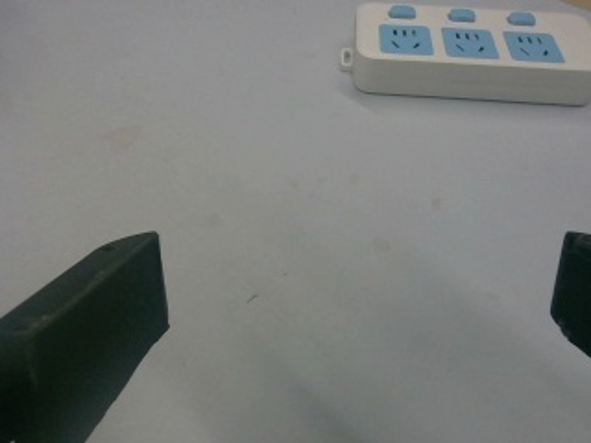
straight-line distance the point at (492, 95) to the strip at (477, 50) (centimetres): 3.1
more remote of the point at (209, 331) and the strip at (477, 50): strip at (477, 50)
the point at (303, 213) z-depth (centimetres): 21.7
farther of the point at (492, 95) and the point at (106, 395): point at (492, 95)
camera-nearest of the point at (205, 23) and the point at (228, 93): point at (228, 93)
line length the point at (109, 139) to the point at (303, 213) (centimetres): 13.0
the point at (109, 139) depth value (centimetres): 25.2
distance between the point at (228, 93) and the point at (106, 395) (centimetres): 23.4
